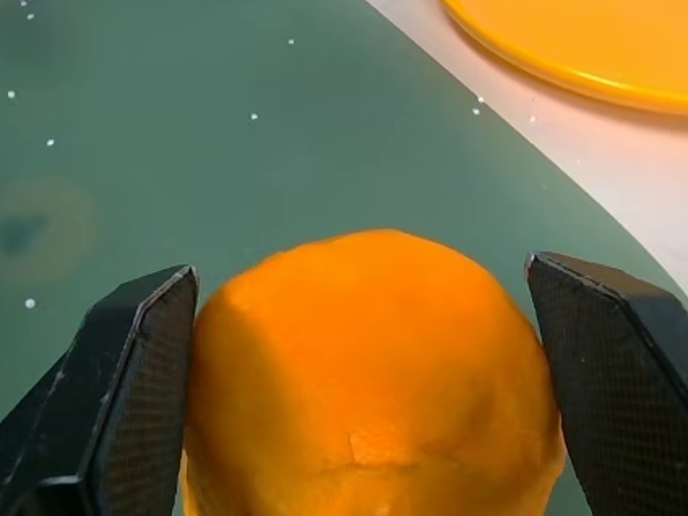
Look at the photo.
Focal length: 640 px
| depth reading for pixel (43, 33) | 25.8 cm |
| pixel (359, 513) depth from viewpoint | 7.6 cm |
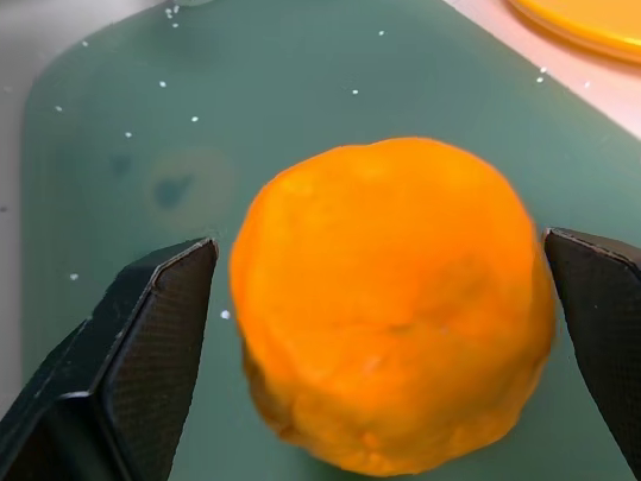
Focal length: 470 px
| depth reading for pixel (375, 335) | 7.3 cm |
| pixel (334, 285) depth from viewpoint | 7.8 cm |
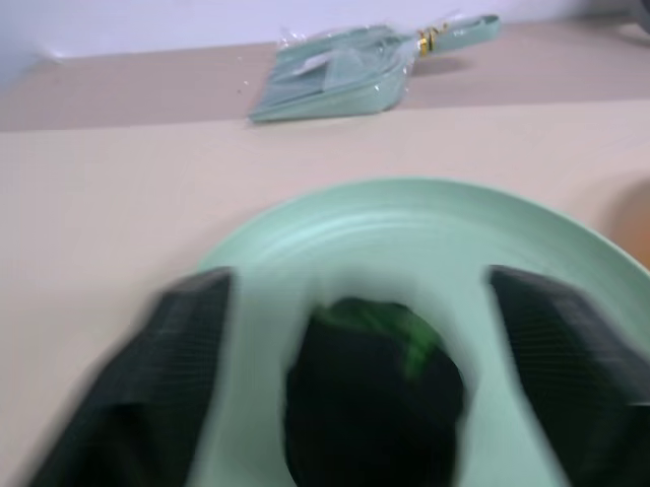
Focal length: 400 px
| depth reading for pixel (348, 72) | 32.9 cm |
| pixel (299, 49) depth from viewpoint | 39.7 cm |
